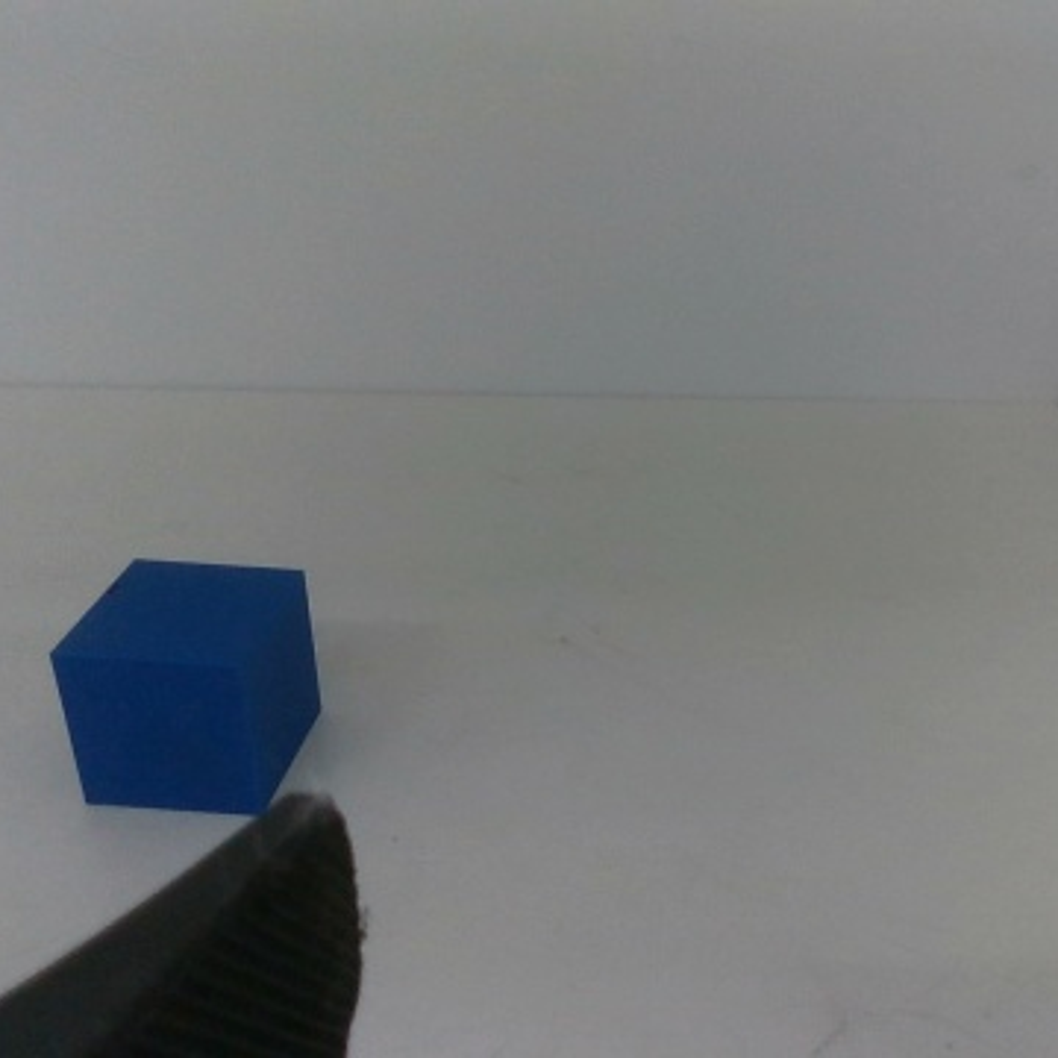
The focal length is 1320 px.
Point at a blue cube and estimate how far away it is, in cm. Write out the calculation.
Location: (186, 650)
Edge pixels: (55, 677), (319, 695)
Size in pixels = √((319 - 55)² + (695 - 677)²) = 265 px
Actual size ≈ 7.6 cm
Distance = focal length × actual size / size in pixels = 1320 × 7.6 / 265 = 37.9 cm
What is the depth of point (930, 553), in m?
0.514
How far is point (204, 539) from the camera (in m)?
0.508
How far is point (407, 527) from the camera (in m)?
0.523
